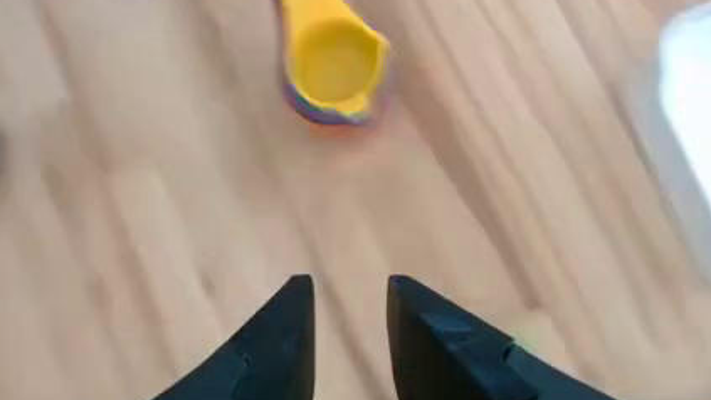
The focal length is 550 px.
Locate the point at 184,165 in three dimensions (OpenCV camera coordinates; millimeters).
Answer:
(-141, -28, 435)

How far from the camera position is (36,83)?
446mm

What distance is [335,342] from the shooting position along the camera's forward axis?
1.366ft

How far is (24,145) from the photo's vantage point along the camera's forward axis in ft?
1.443

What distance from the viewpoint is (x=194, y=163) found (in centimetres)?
43.5

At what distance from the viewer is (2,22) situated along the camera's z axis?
1.488 ft

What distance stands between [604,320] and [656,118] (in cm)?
14.8

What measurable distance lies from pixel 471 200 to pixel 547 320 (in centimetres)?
10.4

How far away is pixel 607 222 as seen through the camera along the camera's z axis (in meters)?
0.424

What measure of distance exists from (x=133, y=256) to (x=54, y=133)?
12.8cm

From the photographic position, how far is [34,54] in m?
0.449

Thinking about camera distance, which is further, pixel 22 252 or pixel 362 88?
pixel 22 252

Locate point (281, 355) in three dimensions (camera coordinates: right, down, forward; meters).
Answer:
(-0.010, 0.020, 0.070)

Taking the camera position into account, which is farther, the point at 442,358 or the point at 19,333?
the point at 19,333

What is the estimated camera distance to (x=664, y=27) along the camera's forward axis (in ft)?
1.442

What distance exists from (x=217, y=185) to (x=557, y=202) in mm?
263

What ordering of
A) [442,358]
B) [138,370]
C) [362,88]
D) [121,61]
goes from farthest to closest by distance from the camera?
[121,61], [138,370], [362,88], [442,358]

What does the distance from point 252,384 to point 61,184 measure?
44.3 cm

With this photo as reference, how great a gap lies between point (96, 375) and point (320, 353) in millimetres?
181

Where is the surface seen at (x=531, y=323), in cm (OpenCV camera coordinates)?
(12.9, 9.2, 41.6)

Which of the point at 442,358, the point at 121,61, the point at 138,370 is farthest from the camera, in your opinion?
the point at 121,61

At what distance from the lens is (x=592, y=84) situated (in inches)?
17.15

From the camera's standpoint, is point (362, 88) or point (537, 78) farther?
point (537, 78)
